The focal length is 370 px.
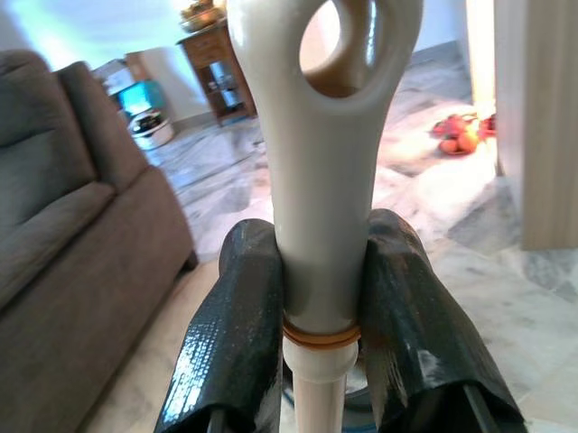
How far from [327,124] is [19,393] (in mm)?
1066

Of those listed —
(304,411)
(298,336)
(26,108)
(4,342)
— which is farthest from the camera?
(26,108)

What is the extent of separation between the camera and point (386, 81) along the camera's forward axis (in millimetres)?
63

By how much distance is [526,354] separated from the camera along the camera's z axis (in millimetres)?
838

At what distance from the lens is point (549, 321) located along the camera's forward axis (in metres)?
0.871

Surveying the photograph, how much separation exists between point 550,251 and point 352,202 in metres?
1.174

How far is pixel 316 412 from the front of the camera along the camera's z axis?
12.2 cm

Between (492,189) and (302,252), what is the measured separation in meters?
1.421

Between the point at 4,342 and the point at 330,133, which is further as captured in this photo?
the point at 4,342

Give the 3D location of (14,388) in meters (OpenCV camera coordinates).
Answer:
(-0.619, 0.383, 0.818)

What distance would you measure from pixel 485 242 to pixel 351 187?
1207 mm

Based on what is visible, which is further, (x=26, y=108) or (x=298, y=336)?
(x=26, y=108)

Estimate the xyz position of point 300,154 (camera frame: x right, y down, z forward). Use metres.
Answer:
(0.001, -0.011, 0.065)

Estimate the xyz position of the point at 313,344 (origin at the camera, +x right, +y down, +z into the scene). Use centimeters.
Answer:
(0.5, 3.3, 9.4)

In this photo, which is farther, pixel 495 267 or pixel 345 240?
pixel 495 267

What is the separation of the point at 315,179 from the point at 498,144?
57.90 inches

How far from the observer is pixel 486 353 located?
0.218ft

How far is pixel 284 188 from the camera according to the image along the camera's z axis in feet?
0.234

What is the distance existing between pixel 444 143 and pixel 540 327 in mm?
899

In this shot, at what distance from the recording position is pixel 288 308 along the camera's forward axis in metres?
0.090

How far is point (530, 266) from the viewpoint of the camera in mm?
998

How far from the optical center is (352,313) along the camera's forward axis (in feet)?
0.293

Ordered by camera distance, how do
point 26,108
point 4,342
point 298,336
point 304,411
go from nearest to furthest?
point 298,336 → point 304,411 → point 4,342 → point 26,108
